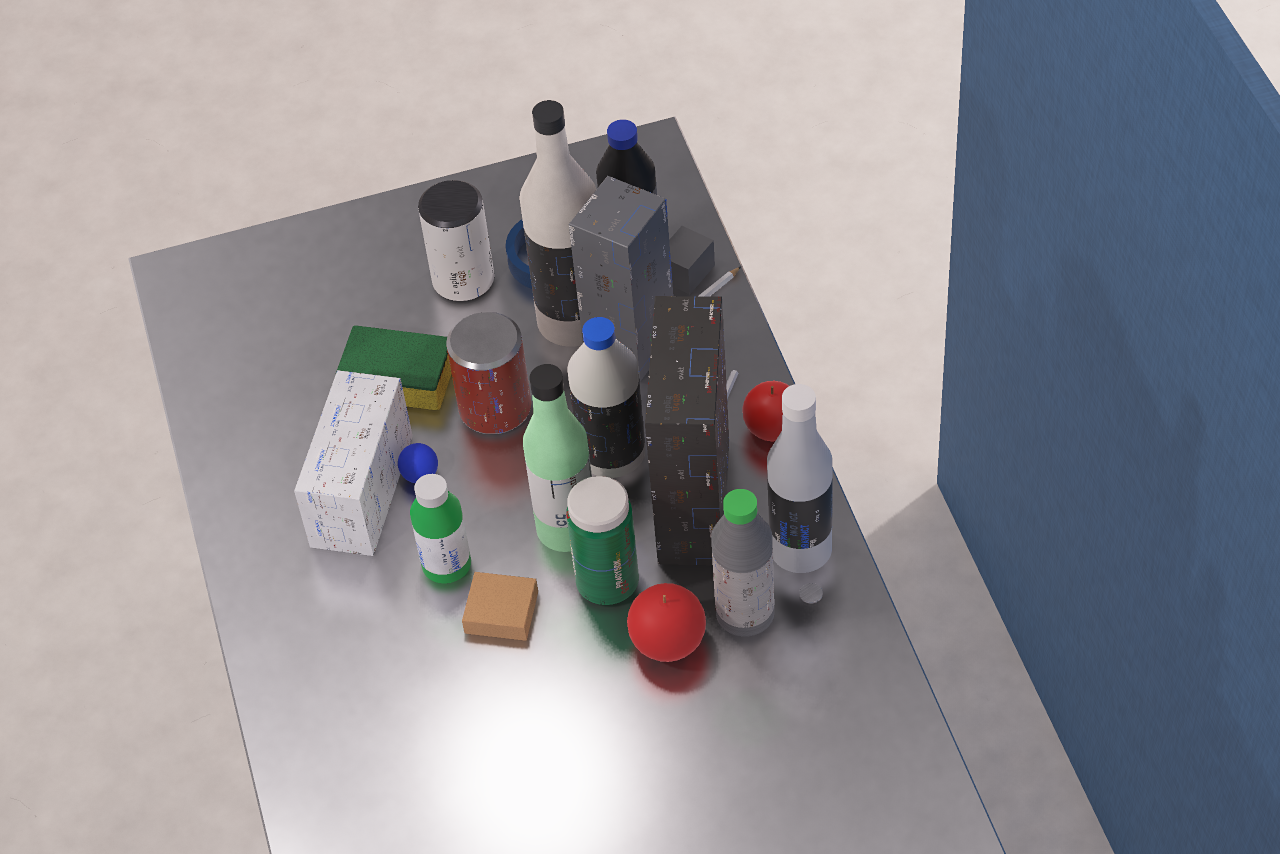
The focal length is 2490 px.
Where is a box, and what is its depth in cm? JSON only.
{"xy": [353, 463], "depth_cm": 236.9}
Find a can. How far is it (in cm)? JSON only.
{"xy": [456, 240], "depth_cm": 253.3}
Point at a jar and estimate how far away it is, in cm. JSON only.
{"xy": [602, 540], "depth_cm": 227.5}
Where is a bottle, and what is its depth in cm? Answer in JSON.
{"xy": [607, 400], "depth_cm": 236.2}
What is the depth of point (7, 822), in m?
3.235
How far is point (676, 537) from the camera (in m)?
2.352
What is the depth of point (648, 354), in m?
2.521
